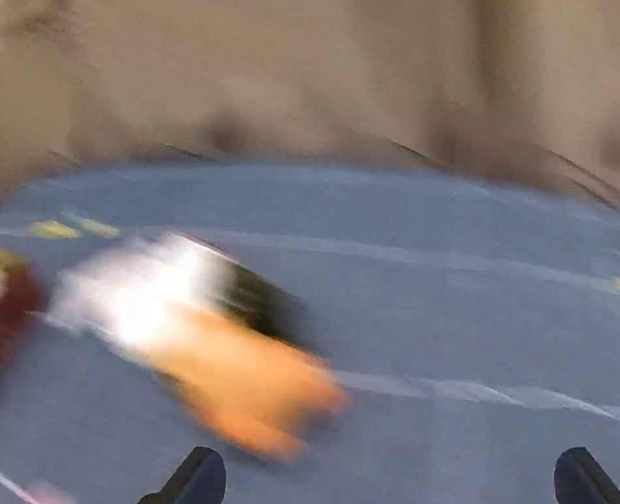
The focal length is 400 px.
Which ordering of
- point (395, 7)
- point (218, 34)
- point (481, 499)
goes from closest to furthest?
point (481, 499), point (395, 7), point (218, 34)

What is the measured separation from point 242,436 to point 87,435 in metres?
0.104

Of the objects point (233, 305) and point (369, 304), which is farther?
point (369, 304)

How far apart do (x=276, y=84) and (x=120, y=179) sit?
0.235m

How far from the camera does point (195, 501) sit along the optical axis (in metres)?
0.082

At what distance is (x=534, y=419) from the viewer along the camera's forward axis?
0.539 feet

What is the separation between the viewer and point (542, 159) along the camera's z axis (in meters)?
0.378

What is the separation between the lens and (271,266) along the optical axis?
0.970ft

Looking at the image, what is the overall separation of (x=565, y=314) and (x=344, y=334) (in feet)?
0.487

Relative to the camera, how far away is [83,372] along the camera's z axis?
0.717 feet

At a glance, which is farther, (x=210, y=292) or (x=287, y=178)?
(x=287, y=178)

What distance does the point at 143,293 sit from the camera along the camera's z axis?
0.771 ft

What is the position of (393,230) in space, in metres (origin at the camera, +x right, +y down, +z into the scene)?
(0.067, -0.018, 0.323)

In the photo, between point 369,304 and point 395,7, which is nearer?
point 369,304

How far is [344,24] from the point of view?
14.71 inches

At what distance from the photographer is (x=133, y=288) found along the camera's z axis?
244mm

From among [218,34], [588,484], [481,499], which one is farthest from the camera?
[218,34]

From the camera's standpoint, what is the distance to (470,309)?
237 mm

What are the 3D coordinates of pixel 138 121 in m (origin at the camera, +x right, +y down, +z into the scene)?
(-0.240, -0.186, 0.504)

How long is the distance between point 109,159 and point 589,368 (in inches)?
25.02

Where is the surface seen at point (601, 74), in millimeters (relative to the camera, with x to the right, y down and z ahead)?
(274, -200, 303)

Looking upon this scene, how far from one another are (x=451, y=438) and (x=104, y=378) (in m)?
0.199

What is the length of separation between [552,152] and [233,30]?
1.230 ft
